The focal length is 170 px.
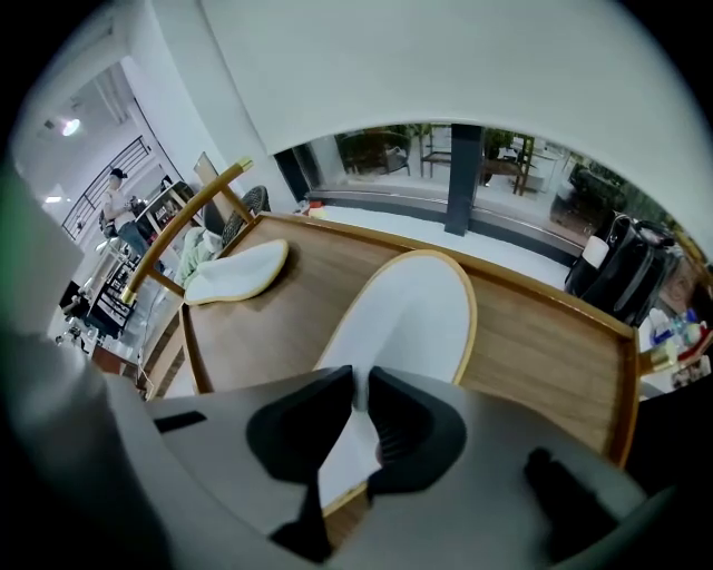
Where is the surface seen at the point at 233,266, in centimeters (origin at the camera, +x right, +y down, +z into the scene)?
(-21.5, -3.2, 24.7)

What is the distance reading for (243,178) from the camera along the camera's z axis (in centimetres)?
68.8

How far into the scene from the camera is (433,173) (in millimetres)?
749

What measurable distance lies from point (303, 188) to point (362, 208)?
0.475m

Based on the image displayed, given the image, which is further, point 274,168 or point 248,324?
point 274,168

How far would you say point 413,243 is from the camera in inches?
6.83

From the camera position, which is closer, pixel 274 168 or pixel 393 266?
pixel 393 266

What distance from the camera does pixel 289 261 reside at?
0.787 ft

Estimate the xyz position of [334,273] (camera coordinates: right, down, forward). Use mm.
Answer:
(-30, -14, 199)

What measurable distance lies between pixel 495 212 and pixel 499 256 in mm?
201

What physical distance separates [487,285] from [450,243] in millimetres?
481

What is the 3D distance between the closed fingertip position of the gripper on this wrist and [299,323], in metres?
0.092

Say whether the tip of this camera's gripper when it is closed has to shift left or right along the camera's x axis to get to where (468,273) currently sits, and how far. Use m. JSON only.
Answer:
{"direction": "right", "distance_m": 0.111}

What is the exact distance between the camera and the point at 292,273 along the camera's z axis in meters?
0.223

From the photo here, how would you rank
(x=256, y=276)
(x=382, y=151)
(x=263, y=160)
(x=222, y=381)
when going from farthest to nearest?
(x=382, y=151), (x=263, y=160), (x=256, y=276), (x=222, y=381)

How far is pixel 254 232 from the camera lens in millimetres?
341

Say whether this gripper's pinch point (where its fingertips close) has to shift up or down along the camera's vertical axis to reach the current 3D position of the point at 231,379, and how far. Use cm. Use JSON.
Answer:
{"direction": "down", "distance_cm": 6.1}

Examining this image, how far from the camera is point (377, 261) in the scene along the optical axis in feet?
0.619

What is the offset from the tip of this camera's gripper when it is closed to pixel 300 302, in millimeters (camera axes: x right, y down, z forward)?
(-63, -33, 85)

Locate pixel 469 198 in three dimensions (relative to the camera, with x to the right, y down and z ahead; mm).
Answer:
(336, -264, 426)

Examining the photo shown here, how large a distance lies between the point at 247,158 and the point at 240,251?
215 millimetres

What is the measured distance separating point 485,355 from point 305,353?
0.159 meters

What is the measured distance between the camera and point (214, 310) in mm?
238

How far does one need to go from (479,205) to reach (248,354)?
823 millimetres

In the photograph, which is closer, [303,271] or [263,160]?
[303,271]

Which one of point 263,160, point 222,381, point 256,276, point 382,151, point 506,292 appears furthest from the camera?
point 382,151

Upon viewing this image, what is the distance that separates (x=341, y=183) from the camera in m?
1.032
